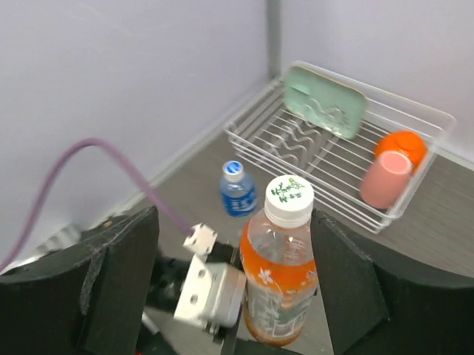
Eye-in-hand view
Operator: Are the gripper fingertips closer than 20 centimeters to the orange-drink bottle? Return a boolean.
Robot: True
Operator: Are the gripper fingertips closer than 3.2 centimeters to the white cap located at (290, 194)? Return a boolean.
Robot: False
